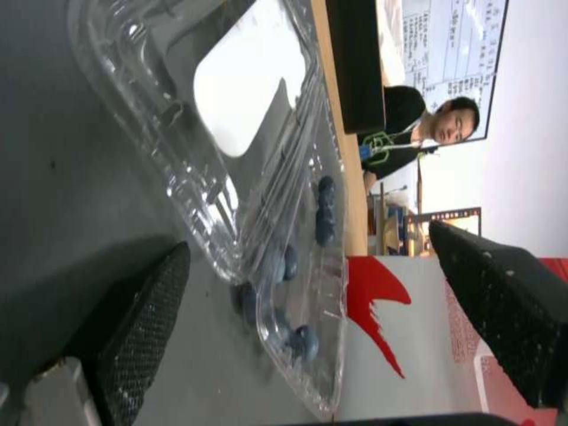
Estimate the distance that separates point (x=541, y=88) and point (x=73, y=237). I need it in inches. I get 124 in.
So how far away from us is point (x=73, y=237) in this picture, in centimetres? It's 8 cm away.
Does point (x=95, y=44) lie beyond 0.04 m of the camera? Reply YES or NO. YES
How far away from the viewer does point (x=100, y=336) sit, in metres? The depth is 0.07 m.
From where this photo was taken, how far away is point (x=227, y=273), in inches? 6 in from the camera.
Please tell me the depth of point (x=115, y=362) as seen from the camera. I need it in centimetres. The depth is 7 cm.
